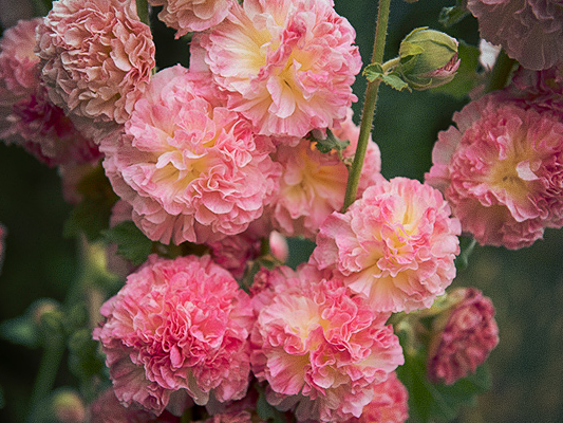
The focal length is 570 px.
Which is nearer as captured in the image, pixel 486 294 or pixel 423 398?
pixel 423 398

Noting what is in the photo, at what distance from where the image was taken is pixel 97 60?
39 centimetres

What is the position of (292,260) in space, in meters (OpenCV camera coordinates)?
(0.02, 0.07, 0.84)

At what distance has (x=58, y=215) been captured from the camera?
3.34 feet

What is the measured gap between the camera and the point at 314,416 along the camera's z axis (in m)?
0.41

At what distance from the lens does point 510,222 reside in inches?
16.7

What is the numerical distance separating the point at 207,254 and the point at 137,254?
59 mm

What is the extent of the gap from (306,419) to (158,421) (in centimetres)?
14

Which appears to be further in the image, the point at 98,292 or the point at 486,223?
the point at 98,292

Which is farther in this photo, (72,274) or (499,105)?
(72,274)

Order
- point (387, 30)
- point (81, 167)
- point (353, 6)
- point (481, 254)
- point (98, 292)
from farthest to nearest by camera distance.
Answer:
point (481, 254), point (98, 292), point (81, 167), point (353, 6), point (387, 30)

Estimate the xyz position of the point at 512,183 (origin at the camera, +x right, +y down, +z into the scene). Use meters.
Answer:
(0.17, -0.02, 0.42)

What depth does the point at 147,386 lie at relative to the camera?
40 centimetres

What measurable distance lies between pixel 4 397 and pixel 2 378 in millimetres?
33

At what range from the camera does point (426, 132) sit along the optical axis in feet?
2.49

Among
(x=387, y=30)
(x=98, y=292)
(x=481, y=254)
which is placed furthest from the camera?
(x=481, y=254)

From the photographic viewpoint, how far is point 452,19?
1.45 feet

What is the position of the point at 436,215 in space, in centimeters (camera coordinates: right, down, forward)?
(11, 0, 39)

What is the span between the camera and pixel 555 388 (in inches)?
35.3

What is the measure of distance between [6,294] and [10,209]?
0.49ft

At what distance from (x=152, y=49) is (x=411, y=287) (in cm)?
24

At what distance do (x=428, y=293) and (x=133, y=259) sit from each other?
234 mm

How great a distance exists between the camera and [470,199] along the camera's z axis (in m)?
0.43
